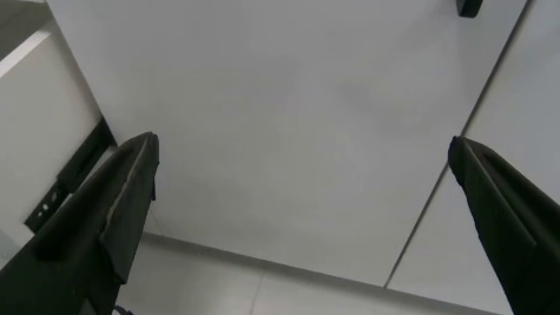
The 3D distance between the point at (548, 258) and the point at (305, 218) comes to 17 inches.
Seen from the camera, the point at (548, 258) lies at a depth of 3 inches.
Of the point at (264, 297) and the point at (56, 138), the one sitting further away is the point at (264, 297).
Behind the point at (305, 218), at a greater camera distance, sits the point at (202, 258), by 6 inches.
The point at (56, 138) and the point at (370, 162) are 14 inches apart.
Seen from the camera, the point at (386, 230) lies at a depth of 19 inches.
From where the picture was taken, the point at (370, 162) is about 16 inches away.
